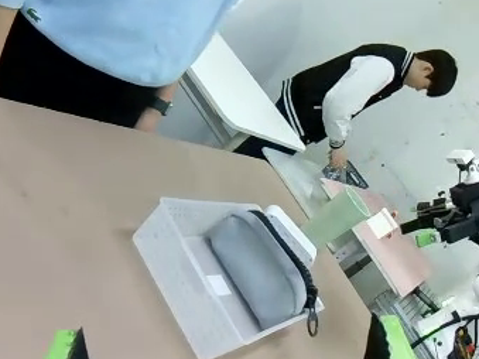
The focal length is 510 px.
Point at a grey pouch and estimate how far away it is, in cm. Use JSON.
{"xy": [266, 270], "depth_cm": 76.3}
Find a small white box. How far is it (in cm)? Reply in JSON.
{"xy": [212, 315], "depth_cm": 59.2}
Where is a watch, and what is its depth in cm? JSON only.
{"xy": [158, 103], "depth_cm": 96.2}
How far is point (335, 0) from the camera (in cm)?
258.4
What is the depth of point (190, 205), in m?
0.712
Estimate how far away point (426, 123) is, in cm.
317.5
